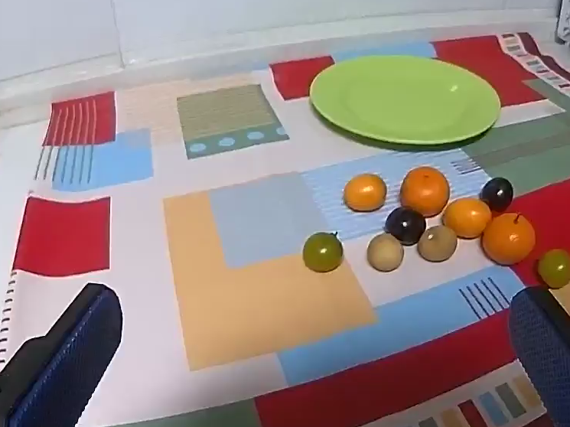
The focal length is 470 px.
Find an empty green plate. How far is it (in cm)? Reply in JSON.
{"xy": [405, 99], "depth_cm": 55.7}
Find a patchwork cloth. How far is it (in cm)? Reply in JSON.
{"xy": [245, 309], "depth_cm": 30.7}
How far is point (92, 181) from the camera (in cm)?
43.1
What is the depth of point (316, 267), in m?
0.331
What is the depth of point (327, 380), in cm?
26.1
